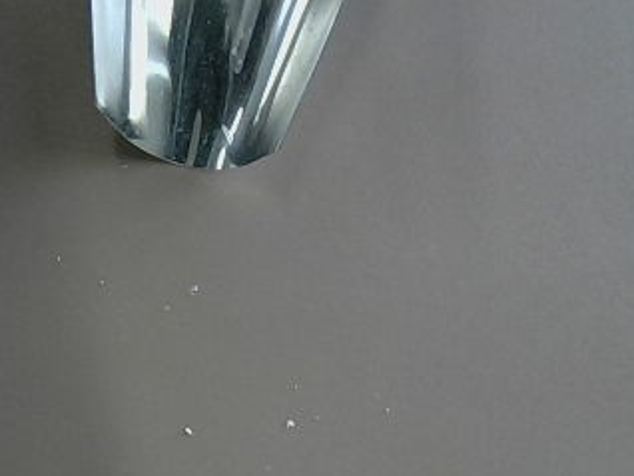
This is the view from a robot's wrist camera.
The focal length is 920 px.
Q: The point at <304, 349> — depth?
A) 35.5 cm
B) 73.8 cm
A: A
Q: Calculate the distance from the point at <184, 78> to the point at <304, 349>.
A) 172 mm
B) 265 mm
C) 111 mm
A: C
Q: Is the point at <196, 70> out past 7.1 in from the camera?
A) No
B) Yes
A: B
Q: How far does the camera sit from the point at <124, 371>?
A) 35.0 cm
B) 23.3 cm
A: A
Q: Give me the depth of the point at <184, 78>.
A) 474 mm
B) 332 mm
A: B
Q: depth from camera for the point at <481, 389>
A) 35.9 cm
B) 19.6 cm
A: A
